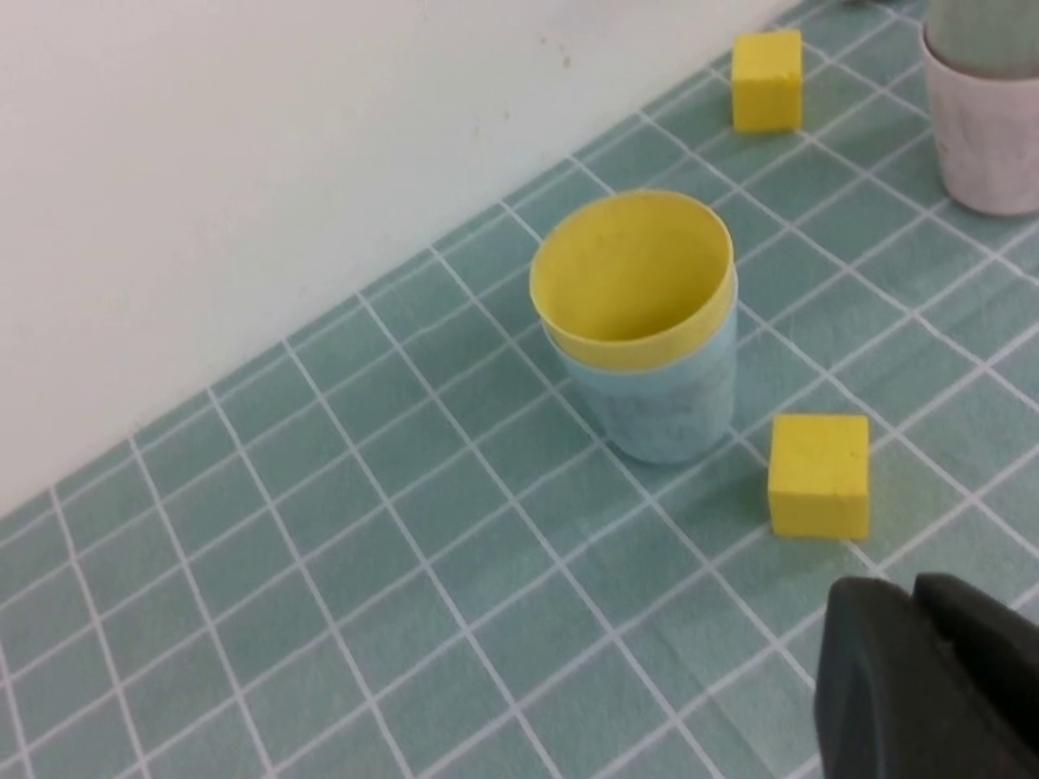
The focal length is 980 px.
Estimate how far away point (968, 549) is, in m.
0.376
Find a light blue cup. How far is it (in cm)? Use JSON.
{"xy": [666, 414], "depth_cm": 38.9}
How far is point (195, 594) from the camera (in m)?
0.462
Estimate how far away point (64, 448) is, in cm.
52.1
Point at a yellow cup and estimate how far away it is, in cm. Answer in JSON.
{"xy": [633, 276], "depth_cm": 40.9}
